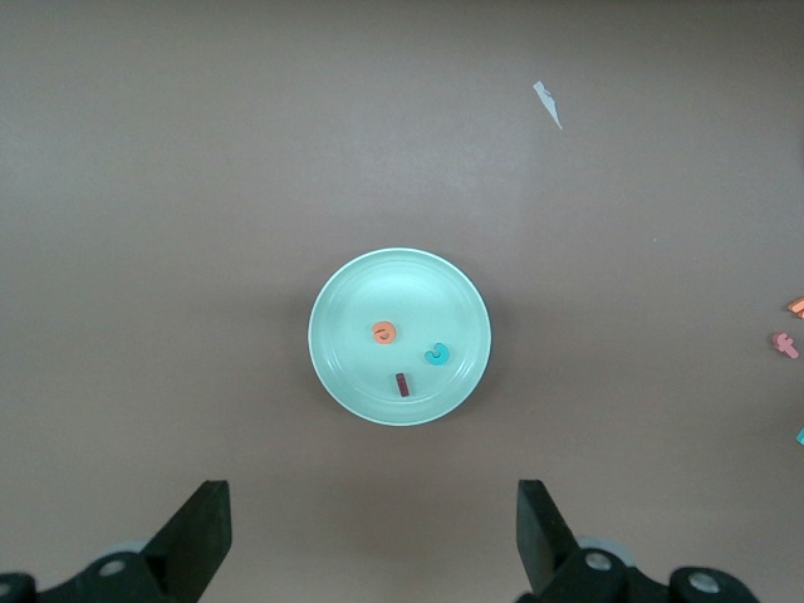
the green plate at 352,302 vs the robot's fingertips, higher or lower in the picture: higher
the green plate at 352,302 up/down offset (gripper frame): 34 millimeters up
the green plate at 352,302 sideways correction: 50 millimeters to the left
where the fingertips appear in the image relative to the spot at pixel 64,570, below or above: above
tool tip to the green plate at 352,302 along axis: 382 millimeters
